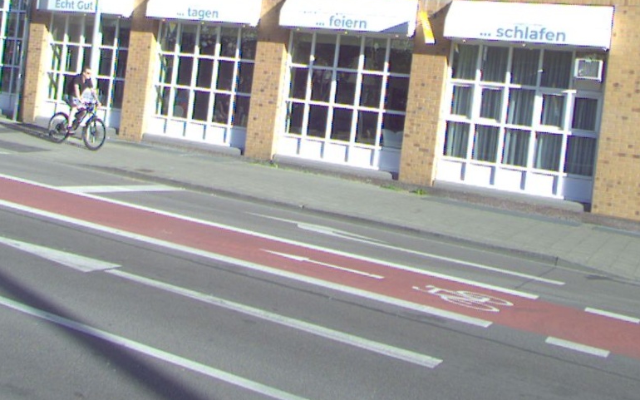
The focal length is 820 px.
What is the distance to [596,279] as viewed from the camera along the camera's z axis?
36.7 ft

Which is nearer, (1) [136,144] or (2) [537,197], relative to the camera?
(2) [537,197]

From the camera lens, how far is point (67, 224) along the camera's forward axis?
8.96 meters

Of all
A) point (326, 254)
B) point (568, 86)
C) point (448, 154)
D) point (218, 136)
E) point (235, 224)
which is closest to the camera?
point (326, 254)

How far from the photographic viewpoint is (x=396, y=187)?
17843 millimetres

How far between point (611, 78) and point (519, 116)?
1.92 metres

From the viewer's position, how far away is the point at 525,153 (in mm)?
17056

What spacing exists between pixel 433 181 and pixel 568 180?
8.69 ft

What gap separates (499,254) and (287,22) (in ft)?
27.4

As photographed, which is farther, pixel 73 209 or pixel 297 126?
pixel 297 126

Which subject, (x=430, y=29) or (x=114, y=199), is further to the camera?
(x=430, y=29)

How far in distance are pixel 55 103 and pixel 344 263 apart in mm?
15468

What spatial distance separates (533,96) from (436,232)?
18.0 feet

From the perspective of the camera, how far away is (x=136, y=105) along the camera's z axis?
20.8 m

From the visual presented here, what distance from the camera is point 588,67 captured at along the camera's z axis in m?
16.0

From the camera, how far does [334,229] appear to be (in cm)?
1209

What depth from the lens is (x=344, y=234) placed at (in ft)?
38.8

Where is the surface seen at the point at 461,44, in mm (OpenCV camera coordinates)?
(2947, -3156, 17386)

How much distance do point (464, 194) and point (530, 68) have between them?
9.22ft

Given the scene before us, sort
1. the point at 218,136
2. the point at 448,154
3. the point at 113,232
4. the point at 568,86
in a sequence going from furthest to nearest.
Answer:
the point at 218,136, the point at 448,154, the point at 568,86, the point at 113,232

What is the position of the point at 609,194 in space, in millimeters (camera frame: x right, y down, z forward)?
(5392, -144, 16132)

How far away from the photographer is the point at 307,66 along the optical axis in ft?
62.1

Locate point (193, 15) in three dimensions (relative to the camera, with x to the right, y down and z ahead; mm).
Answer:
(-3106, -4326, 19515)
